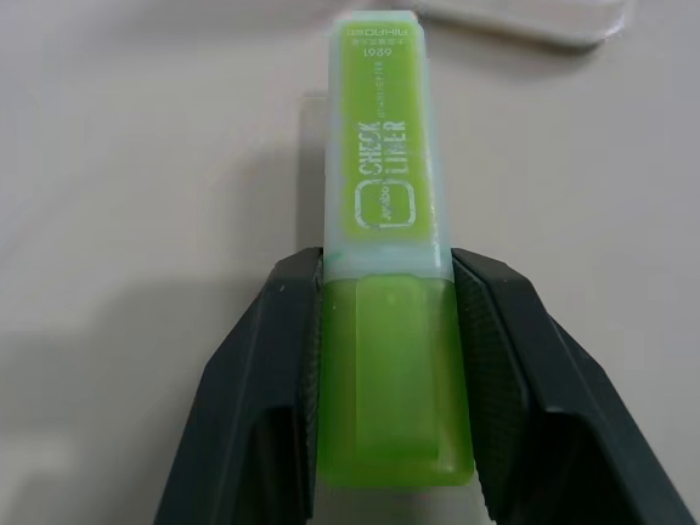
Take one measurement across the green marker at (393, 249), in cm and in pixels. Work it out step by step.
Real size ≈ 2.4 cm
Edges: (325, 249), (450, 249)
Size in pixels = 450 − 325 = 125 px
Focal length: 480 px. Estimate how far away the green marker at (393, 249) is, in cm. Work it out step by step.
Depth = focal length × real size / size in pixels = 480 × 2.4 / 125 = 9.2 cm
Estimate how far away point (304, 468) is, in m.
0.063
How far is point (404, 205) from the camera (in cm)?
9.5
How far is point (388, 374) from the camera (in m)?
0.078
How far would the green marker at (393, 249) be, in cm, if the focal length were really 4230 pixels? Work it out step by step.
Depth = focal length × real size / size in pixels = 4230 × 2.4 / 125 = 81.2 cm
